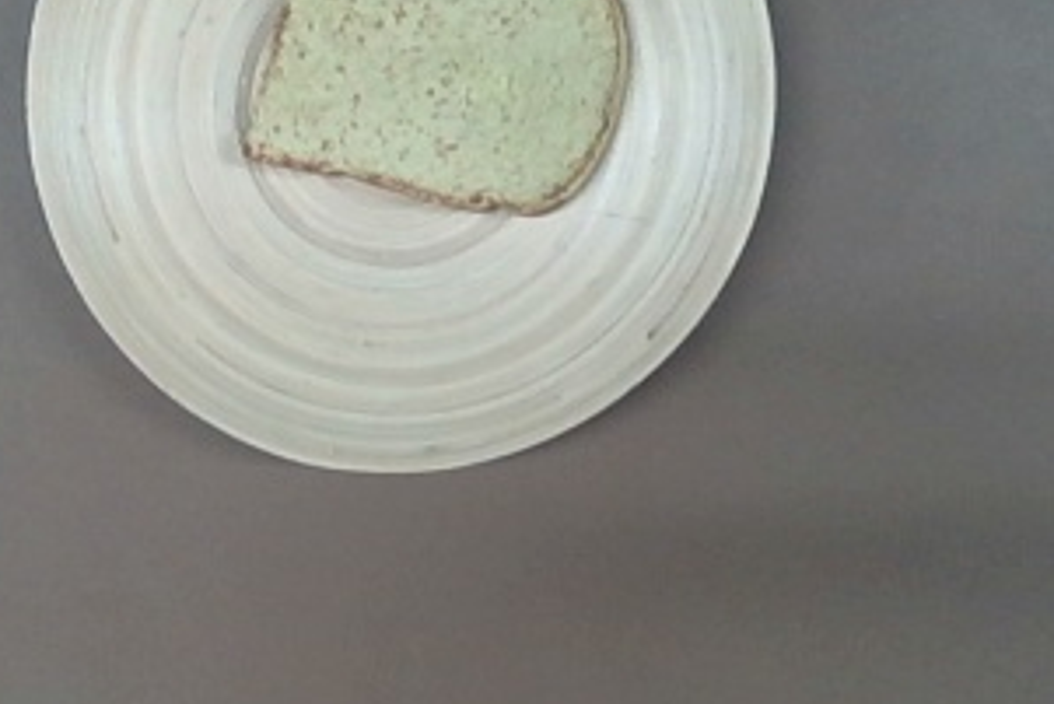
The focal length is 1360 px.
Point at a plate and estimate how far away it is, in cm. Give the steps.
Pixel: (351, 327)
Edge pixels: (29, 91), (772, 91)
Span in the image = 772 - 29 = 743 px
Actual span ≈ 29.8 cm
Distance from the camera = focal length * actual span / span in the image = 1360 * 29.8 / 743 = 54.5 cm
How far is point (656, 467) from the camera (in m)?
0.607
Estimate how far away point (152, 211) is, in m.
0.574
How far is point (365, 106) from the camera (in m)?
0.555
